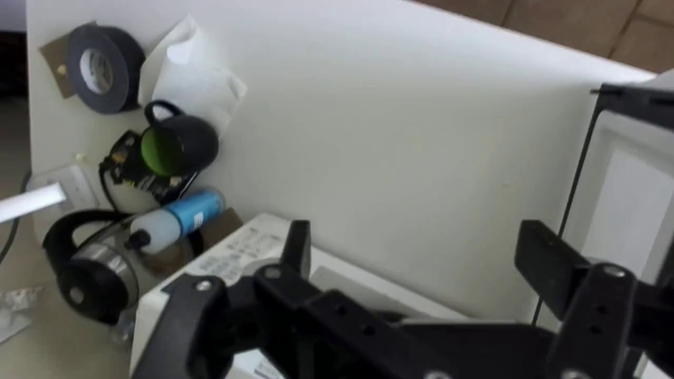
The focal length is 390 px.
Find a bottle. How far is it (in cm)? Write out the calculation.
Location: (165, 224)
Endpoints: (127, 247), (218, 191)
Size in the image = sqrt((218 - 127)^2 + (247 - 191)^2) = 107 px
Actual size: about 18.8 cm
Distance = focal length * actual size / size in the image = 390 * 18.8 / 107 = 68.5 cm
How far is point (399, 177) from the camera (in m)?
0.633
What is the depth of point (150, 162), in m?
0.643
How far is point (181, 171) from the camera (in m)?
0.644
